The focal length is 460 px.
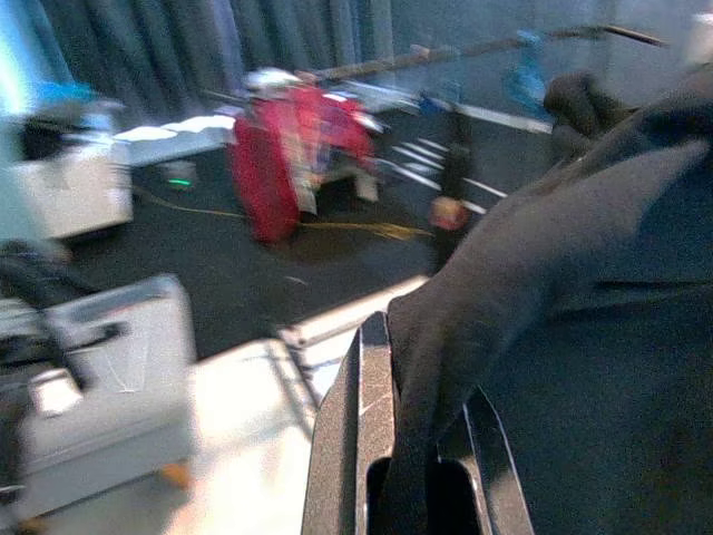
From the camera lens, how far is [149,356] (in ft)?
3.202

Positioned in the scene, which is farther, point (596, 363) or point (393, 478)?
point (596, 363)

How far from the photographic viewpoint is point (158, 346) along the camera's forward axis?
3.286 feet

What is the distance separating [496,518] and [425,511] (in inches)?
0.48

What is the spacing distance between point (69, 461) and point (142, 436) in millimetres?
136

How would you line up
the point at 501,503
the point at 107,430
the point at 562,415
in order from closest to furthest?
the point at 501,503
the point at 562,415
the point at 107,430

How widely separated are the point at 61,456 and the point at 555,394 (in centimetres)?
100.8

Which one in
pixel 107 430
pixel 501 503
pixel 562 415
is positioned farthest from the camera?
pixel 107 430

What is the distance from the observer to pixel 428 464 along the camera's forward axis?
6.6 cm

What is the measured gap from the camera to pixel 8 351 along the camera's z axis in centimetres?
91.5

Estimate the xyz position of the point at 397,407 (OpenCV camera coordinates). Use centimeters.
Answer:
(0.6, 2.2, 7.0)

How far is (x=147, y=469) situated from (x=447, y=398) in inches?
42.39

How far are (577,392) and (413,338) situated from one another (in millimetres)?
53

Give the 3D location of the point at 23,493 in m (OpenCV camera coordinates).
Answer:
(-0.626, 0.423, 0.839)

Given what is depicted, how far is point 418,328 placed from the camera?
79mm

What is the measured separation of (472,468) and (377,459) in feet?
0.045

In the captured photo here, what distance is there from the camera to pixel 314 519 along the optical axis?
0.061 metres

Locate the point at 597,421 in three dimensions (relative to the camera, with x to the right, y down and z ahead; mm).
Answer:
(57, 37, 107)

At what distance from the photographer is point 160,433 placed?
89.7 cm

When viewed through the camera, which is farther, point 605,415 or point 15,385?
point 15,385

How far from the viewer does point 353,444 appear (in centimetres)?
6.8

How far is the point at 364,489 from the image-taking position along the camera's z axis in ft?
0.201

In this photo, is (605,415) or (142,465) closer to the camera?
(605,415)
